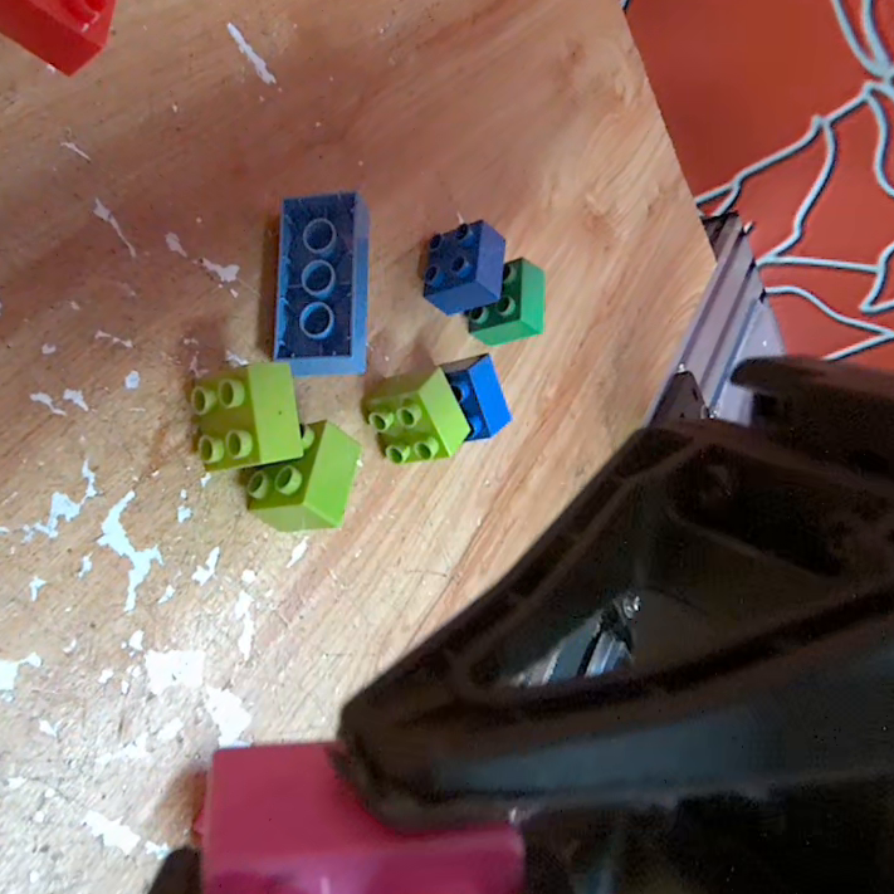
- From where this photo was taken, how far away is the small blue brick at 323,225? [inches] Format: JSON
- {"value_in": 12.9}
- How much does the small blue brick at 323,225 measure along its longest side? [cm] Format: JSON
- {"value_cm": 6.7}
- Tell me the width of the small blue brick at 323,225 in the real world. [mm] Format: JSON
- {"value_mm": 37}
